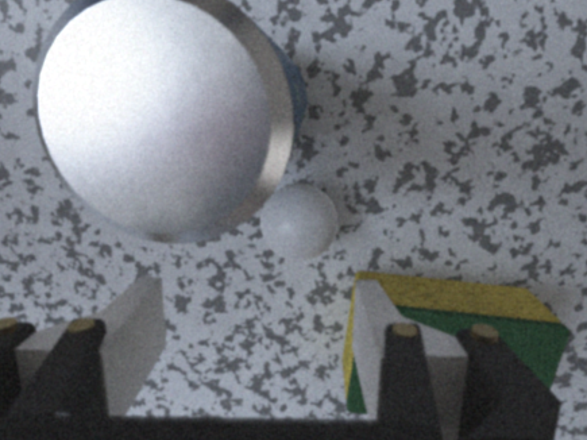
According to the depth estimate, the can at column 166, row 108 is 72 mm from the camera.
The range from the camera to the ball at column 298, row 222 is 180 mm.
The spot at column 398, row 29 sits 184 mm from the camera.
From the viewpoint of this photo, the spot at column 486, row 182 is 207 mm away.
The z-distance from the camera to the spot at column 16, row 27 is 194 mm.
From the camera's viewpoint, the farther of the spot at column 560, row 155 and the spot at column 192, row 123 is the spot at column 560, row 155.
